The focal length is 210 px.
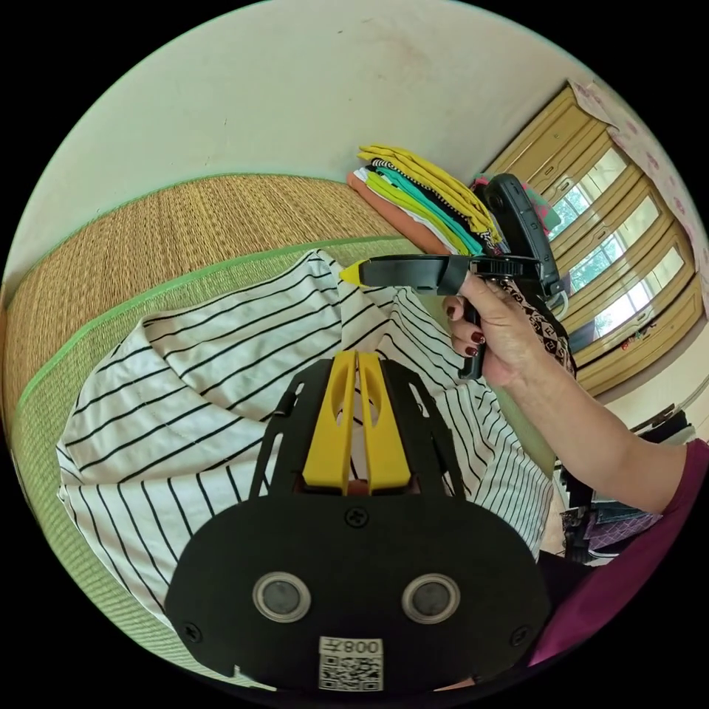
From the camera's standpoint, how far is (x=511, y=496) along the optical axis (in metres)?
0.26

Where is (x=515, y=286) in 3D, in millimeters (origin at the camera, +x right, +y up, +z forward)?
(520, 242, 540)

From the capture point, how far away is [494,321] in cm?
14.8

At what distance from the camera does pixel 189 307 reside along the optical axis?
17.6cm

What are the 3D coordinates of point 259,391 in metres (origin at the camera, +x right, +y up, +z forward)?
(-0.092, -0.028, 0.181)

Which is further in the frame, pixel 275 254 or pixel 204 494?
pixel 275 254

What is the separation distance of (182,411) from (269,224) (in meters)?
0.31

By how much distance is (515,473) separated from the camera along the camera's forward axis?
292 millimetres

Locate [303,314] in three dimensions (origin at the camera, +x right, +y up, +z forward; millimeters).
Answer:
(-64, 55, 238)

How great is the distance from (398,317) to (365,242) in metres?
0.19

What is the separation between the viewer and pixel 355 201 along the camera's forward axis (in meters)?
0.47

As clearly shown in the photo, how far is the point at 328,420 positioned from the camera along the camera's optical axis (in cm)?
8.1

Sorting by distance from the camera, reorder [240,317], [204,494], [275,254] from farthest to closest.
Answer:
[275,254] → [240,317] → [204,494]

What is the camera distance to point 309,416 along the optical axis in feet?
0.27

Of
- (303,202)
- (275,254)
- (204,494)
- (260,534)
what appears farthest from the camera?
(303,202)

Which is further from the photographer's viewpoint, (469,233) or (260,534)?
(469,233)

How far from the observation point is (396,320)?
0.31 metres

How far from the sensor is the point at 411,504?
4.9 cm

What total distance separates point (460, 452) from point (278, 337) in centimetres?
27.0

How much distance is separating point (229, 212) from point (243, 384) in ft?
0.98

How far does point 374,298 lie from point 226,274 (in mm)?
212
